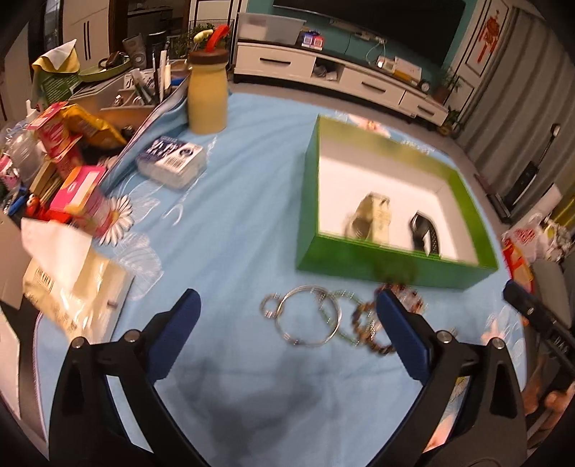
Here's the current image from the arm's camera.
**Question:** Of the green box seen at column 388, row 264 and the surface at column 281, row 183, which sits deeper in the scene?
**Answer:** surface at column 281, row 183

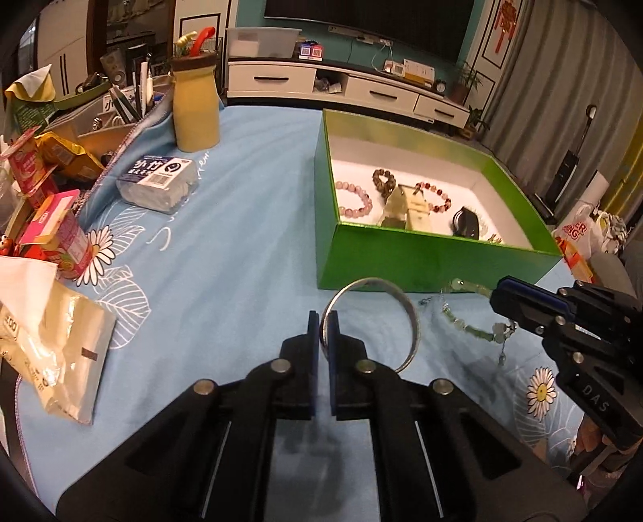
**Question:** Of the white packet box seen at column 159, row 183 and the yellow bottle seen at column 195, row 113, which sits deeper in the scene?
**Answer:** yellow bottle

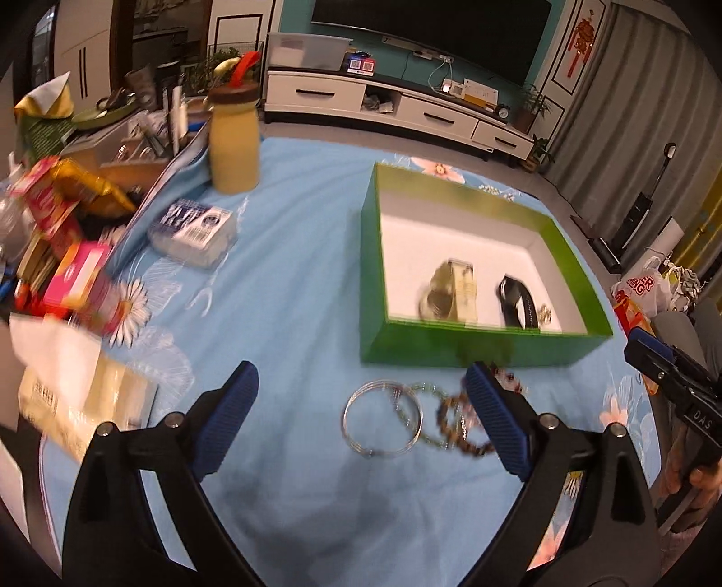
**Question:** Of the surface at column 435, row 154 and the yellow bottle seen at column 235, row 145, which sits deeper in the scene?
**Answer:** surface at column 435, row 154

